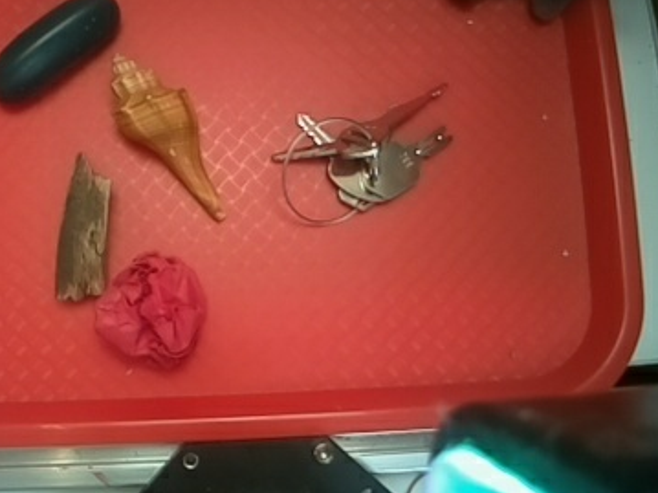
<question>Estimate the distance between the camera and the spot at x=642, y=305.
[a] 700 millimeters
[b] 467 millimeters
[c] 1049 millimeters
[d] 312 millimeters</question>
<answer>[d]</answer>
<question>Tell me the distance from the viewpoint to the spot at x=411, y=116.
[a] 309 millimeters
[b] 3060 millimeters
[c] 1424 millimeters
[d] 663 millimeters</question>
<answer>[a]</answer>
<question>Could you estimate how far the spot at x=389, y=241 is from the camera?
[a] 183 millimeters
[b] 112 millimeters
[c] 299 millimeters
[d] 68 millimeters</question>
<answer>[c]</answer>
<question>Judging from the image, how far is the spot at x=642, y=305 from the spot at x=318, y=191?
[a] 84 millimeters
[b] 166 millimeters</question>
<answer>[b]</answer>
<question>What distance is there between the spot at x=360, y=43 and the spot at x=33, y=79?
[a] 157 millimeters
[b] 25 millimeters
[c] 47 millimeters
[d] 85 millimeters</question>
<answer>[a]</answer>
